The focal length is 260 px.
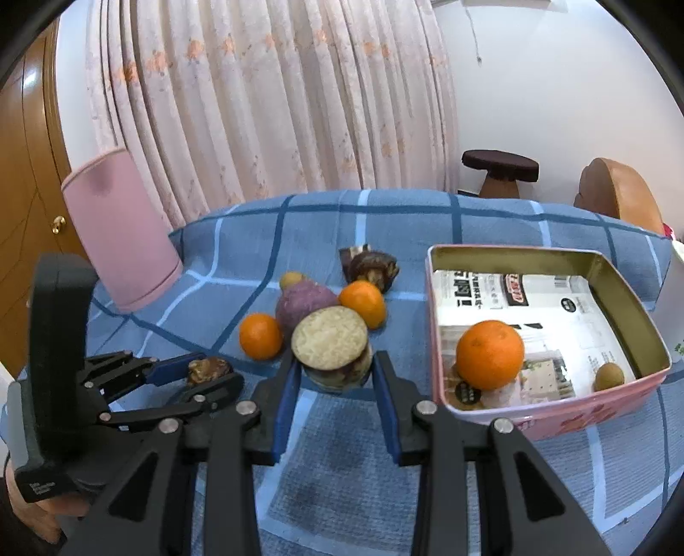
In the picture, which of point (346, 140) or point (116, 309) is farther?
point (346, 140)

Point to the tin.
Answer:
[440,324]

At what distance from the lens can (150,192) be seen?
0.70 meters

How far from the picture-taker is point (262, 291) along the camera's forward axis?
27.8 centimetres

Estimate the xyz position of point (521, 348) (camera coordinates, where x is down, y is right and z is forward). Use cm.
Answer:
(3.4, 11.4, 12.7)

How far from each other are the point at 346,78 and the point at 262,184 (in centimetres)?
74.5

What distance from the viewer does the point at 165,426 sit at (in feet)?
0.20

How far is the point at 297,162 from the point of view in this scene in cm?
109.2

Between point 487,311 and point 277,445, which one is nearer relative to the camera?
point 277,445

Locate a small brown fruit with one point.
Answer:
(609, 377)

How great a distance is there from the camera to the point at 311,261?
0.951 ft

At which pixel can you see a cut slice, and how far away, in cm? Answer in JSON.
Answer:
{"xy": [332, 344], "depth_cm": 10.5}

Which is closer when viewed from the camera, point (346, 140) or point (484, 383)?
point (484, 383)

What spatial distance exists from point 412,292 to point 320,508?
193 millimetres

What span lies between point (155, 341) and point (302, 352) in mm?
230

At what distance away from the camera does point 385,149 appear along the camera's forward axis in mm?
1420

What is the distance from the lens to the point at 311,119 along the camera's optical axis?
3.440 ft

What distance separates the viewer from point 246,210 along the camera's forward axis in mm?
345

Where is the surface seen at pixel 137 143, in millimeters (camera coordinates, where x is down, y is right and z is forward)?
(-497, -655, 582)

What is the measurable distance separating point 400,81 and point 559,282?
5.955 feet
